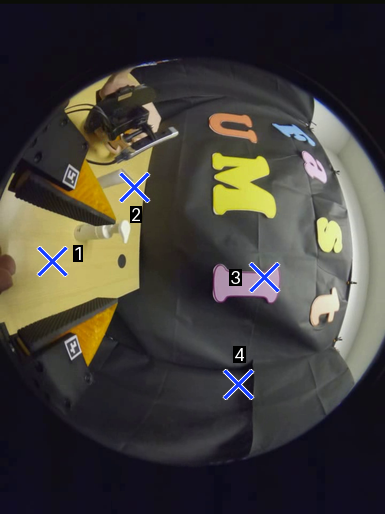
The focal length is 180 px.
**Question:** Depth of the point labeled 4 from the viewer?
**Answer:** Around 631 mm

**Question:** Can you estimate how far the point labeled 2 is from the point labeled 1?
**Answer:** Around 528 mm

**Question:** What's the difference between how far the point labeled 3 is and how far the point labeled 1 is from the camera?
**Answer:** Around 393 mm

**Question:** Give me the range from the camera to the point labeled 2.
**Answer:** Around 703 mm

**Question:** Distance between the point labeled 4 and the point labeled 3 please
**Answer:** Around 509 mm

